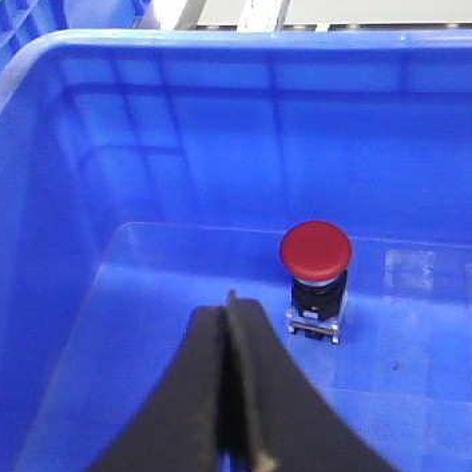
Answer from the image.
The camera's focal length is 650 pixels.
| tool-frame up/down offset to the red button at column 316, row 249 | 90 mm down |
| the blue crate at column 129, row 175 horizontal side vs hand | left |
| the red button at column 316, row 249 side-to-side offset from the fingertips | 52 mm right |
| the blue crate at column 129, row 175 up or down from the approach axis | down |
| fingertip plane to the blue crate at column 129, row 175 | 314 mm |
